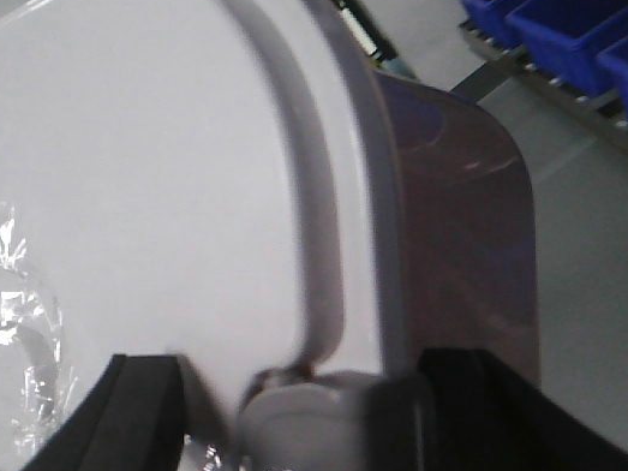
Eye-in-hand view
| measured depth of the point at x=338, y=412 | 3.3 in |
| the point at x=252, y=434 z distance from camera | 3.8 in |
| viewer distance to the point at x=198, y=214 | 4.4 in |
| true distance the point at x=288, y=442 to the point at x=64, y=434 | 1.3 in |
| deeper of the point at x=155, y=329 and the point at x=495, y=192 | The point at x=495, y=192 |
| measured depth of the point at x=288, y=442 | 3.6 in |
